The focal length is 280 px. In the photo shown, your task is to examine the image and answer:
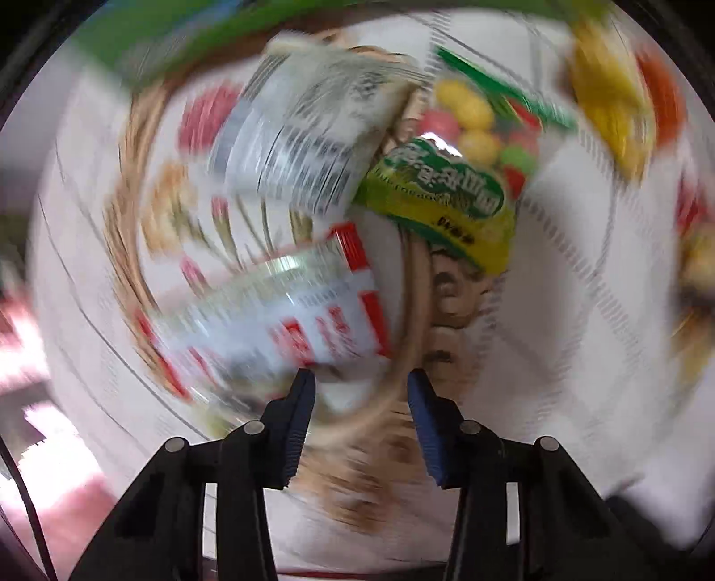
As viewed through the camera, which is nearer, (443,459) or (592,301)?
(443,459)

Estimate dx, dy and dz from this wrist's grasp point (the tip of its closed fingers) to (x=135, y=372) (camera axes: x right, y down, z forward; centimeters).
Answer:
(-15.6, 1.3, 0.5)

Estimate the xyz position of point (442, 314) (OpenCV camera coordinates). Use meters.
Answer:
(0.033, 0.005, 0.109)

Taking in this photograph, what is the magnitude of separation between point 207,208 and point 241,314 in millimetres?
56

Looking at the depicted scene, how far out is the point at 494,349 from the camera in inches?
4.45

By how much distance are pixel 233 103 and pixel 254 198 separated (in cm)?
6.6

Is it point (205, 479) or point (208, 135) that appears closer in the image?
point (205, 479)

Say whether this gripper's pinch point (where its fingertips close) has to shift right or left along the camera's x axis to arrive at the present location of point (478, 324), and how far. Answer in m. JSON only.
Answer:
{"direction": "right", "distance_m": 0.051}

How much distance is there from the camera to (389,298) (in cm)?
11.2

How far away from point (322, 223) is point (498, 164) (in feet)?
0.26

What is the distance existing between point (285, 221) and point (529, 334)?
4.80 inches

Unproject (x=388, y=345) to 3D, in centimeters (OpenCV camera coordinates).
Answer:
(1.1, 1.8, 11.4)

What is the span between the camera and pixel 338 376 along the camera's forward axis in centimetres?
11.6

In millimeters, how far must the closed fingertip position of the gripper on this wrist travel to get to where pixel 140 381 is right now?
152

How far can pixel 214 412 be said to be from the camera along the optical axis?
0.13 m

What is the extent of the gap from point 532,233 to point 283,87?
0.14 metres

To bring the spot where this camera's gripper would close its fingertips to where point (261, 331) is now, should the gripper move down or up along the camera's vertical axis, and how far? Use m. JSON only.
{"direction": "up", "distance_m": 0.023}

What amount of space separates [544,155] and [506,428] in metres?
0.14

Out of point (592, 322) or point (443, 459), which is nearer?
point (443, 459)

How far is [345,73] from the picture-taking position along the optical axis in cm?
9.7

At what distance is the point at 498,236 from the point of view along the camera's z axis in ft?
0.31

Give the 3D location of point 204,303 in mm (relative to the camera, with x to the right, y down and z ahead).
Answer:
(-75, 0, 115)

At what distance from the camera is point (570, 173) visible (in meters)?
0.09

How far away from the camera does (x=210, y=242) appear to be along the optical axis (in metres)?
0.12

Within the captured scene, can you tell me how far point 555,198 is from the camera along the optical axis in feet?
0.32
